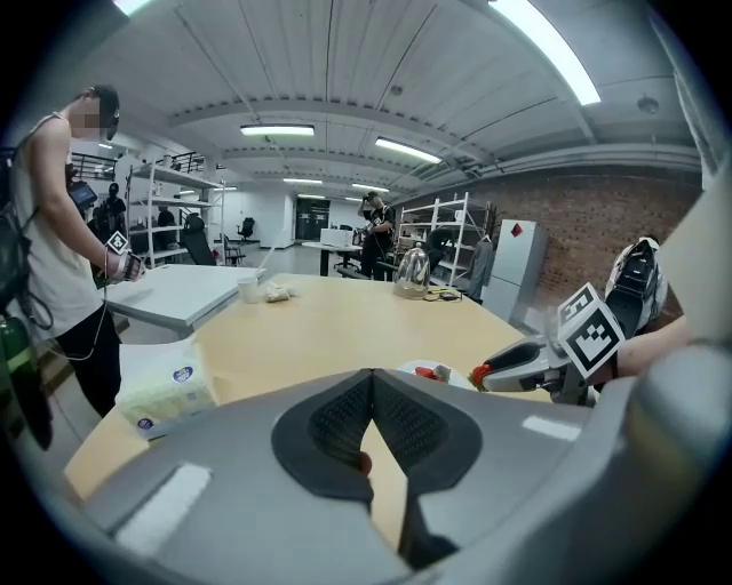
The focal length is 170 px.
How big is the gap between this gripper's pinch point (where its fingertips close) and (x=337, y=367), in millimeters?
233

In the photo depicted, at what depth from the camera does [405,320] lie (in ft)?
1.738

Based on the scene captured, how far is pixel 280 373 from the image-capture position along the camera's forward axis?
0.883ft

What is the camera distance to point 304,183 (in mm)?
4605

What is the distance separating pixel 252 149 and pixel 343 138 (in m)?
2.197

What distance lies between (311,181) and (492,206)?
4.752 m

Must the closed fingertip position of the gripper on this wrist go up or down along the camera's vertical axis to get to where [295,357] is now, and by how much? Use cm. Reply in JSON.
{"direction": "down", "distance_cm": 8.6}

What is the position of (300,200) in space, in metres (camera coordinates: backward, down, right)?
(-4.790, -2.717, -2.138)

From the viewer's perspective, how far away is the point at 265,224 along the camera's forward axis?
504.6 centimetres

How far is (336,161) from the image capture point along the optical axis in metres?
3.468

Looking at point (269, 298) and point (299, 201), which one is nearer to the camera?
point (269, 298)

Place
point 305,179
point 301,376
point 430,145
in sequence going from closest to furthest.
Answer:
1. point 301,376
2. point 430,145
3. point 305,179

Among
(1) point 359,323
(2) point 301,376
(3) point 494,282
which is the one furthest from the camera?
(3) point 494,282

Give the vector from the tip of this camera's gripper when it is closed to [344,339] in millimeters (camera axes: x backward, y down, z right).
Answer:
(-287, 71, -66)

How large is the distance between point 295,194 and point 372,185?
254.1 cm

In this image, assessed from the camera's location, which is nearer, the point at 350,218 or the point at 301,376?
the point at 301,376

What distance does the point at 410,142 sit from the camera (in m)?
2.592

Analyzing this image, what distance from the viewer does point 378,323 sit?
0.489 metres

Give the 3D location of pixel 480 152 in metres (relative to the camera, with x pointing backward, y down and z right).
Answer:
(-2.254, -2.408, 1.977)

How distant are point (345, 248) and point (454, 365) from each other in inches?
88.74

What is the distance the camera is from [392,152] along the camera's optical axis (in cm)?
313.7

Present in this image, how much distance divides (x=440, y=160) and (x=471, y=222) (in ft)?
4.156

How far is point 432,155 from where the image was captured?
237.0 centimetres

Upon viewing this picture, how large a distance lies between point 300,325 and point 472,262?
3.105 m

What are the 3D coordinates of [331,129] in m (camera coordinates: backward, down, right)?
(-2.391, -2.837, -0.682)

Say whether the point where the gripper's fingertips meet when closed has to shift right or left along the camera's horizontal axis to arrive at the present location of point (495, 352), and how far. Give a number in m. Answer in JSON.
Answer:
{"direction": "right", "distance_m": 0.337}

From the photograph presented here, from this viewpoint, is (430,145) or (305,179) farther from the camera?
(305,179)
